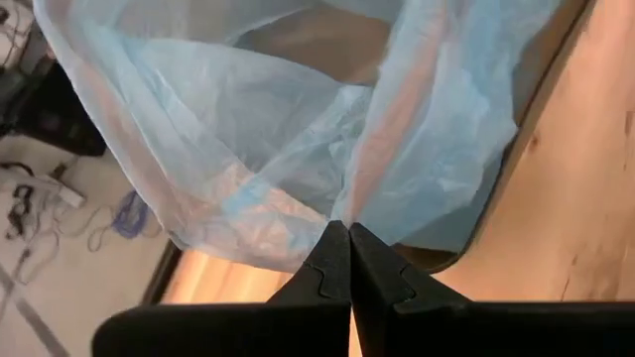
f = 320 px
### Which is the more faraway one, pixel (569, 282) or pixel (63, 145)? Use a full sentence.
In terms of distance to the camera, between pixel (569, 282) and pixel (63, 145) the larger belongs to pixel (63, 145).

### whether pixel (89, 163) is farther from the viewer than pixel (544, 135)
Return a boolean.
True

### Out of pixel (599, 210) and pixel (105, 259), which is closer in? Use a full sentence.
Depth-wise, of pixel (599, 210) and pixel (105, 259), the nearer is pixel (599, 210).

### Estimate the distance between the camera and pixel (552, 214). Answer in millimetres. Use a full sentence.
From where the picture was taken, pixel (552, 214) is about 303 mm away.

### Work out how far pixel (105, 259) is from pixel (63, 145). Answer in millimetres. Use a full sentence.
The direct distance between pixel (105, 259) and pixel (63, 145) works out to 858 mm.

